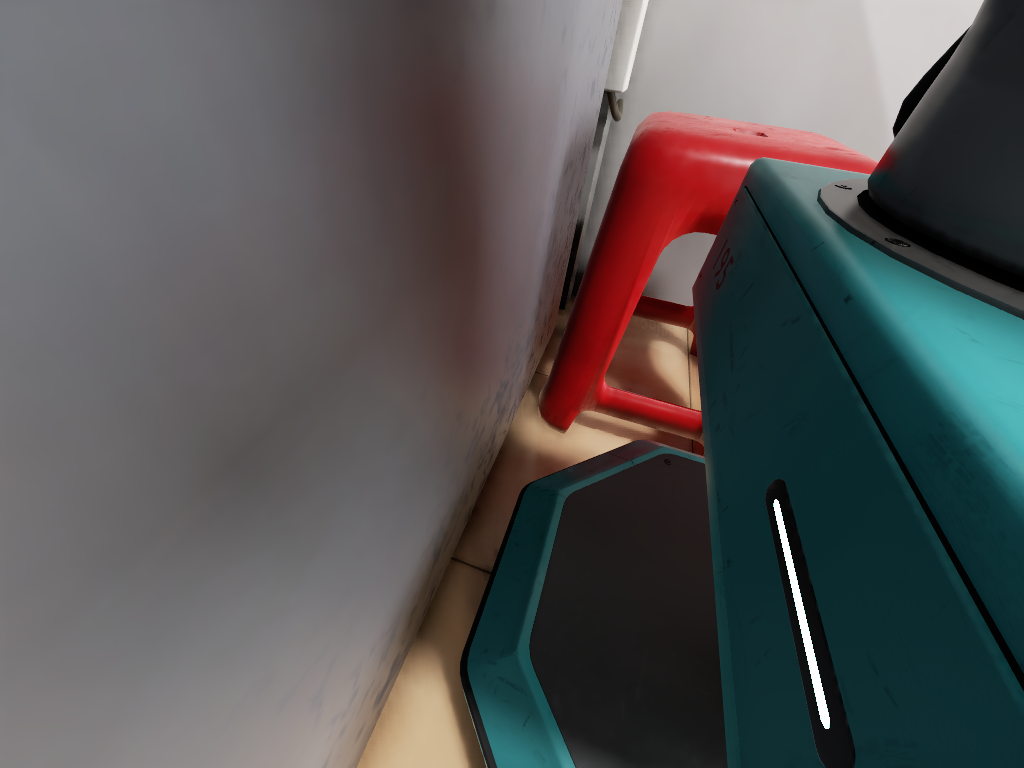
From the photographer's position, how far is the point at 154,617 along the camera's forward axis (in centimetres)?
10.6

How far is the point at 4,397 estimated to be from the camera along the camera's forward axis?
0.216ft

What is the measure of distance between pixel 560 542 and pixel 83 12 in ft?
1.287

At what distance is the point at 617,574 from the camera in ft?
1.134

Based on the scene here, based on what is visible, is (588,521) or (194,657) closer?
(194,657)

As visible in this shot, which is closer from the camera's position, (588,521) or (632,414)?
(588,521)

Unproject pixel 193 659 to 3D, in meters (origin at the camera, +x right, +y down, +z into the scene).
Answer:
(-0.108, 0.093, 0.124)

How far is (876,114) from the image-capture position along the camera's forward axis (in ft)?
2.121

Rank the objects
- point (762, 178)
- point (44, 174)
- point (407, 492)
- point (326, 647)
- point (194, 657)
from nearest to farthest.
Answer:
point (44, 174) → point (194, 657) → point (762, 178) → point (326, 647) → point (407, 492)

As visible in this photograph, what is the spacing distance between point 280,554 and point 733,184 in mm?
504

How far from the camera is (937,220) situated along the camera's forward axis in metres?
0.095

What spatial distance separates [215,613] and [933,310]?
0.715 ft

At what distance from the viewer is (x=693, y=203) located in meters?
0.415

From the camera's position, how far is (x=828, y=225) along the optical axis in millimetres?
110

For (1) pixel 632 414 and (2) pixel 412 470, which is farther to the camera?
(1) pixel 632 414

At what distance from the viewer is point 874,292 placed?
0.262 feet

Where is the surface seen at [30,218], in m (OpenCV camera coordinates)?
(-0.083, -0.028, 0.063)

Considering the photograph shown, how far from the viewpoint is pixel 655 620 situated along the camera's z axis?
0.320 metres

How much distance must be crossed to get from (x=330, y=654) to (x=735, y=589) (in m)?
0.243

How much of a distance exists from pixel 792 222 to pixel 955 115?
38mm

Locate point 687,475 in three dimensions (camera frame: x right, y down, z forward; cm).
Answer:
(20.9, 10.9, 43.6)

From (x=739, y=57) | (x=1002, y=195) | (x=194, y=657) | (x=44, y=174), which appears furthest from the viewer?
(x=739, y=57)

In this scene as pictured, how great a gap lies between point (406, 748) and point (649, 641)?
0.268 m
